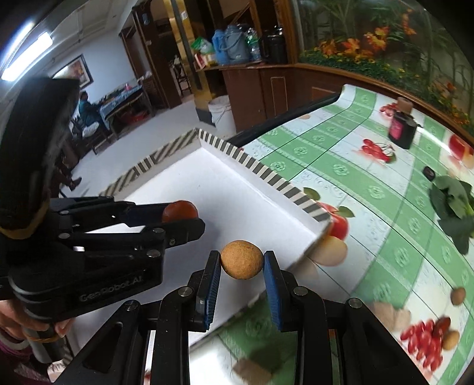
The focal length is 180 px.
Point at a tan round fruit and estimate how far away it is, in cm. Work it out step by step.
Location: (240, 258)
Edge pixels: (220, 259), (263, 259)
Size in pixels = 263 − 220 = 43 px
True size ≈ 2.6 cm
Depth = focal length × true size ÷ size in pixels = 180 × 2.6 ÷ 43 = 10.9 cm
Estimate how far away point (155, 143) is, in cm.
209.7
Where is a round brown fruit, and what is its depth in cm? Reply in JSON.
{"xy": [180, 210], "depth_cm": 15.2}
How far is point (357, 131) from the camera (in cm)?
26.6
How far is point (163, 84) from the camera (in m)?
2.629
